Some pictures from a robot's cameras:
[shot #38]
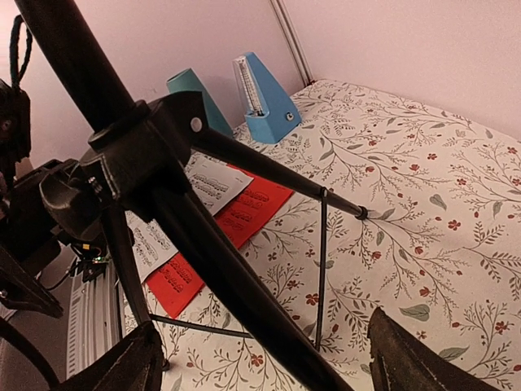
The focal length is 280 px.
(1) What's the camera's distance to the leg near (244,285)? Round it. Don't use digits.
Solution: Eight centimetres
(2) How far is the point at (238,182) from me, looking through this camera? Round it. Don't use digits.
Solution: Fifty-four centimetres
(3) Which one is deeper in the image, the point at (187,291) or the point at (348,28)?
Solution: The point at (348,28)
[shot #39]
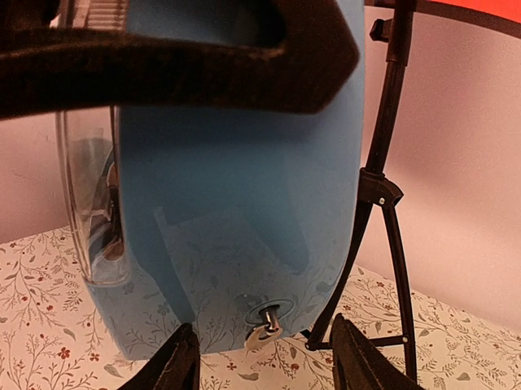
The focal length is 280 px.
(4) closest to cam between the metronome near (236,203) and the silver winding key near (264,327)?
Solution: The metronome
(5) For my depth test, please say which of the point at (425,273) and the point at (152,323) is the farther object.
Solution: The point at (425,273)
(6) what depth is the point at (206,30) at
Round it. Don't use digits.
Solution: Four centimetres
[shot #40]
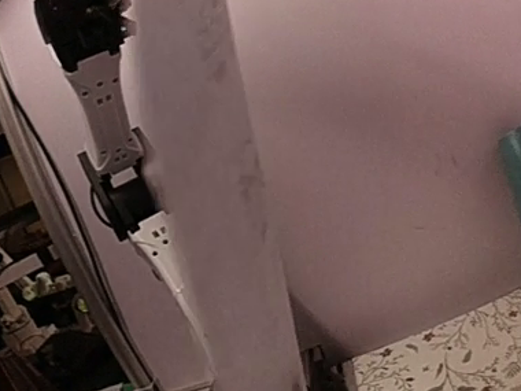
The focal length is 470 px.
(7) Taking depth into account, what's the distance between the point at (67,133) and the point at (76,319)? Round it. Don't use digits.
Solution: Sixty-eight centimetres
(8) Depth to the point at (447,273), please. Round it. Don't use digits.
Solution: Sixty-seven centimetres
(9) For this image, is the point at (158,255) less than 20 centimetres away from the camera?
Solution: No
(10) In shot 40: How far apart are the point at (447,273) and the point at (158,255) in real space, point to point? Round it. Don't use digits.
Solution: Forty-three centimetres
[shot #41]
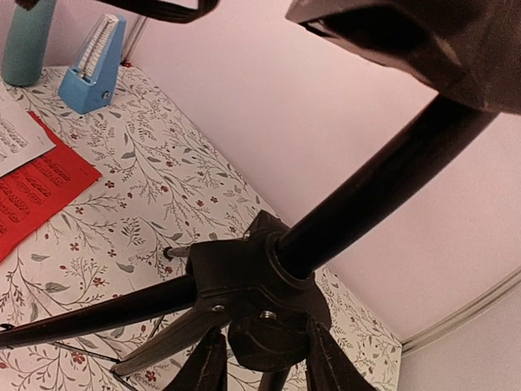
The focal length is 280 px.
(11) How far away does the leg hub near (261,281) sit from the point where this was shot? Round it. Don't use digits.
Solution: Nine centimetres
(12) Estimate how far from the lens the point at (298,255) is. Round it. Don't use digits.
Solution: Nine centimetres
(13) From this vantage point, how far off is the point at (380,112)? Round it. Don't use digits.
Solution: Fifty-one centimetres
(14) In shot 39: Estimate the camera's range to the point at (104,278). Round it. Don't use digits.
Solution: Six centimetres
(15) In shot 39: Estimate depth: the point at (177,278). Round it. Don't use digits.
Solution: Seven centimetres
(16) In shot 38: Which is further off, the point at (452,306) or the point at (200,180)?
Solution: The point at (200,180)
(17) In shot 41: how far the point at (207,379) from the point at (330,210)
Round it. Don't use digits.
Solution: Six centimetres
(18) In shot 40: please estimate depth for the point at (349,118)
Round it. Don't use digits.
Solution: Sixty-three centimetres
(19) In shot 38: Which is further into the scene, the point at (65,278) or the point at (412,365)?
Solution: The point at (65,278)
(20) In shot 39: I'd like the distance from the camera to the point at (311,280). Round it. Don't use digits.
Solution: Nine centimetres
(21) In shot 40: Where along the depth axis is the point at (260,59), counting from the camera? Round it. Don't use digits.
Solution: Sixty-two centimetres
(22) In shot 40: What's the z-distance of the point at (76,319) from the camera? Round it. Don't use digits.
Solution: One hundred sixteen centimetres
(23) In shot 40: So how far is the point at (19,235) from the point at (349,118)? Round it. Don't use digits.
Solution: Fifty-eight centimetres
